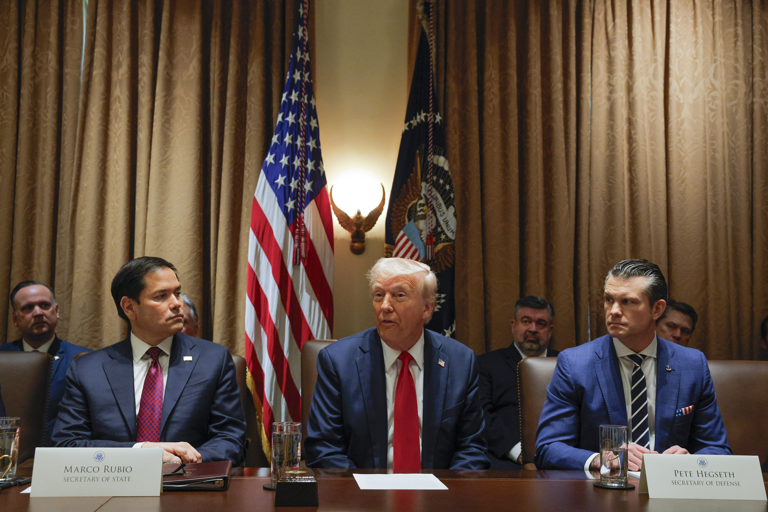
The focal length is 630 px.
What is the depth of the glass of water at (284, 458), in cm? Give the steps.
Edges: (274, 422), (274, 486)
Real size ≈ 17.0 cm
Size in the image = 486 − 422 = 64 px
Distance from the camera = focal length × real size ÷ size in the image = 630 × 17.0 ÷ 64 = 167.3 cm
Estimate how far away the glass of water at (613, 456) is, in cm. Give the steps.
Edges: (615, 425), (611, 487)
Real size ≈ 17.4 cm
Size in the image = √((615 − 611)² + (487 − 425)²) = 62 px
Distance from the camera = focal length × real size ÷ size in the image = 630 × 17.4 ÷ 62 = 176.8 cm
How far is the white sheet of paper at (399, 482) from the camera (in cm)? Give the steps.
Edges: (356, 481), (441, 481)
Real size ≈ 23.7 cm
Size in the image = 441 − 356 = 85 px
Distance from the camera = focal length × real size ÷ size in the image = 630 × 23.7 ÷ 85 = 175.7 cm
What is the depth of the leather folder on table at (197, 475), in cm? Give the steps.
Edges: (163, 475), (230, 475)
Real size ≈ 18.4 cm
Size in the image = 230 − 163 = 67 px
Distance from the camera = focal length × real size ÷ size in the image = 630 × 18.4 ÷ 67 = 173.0 cm
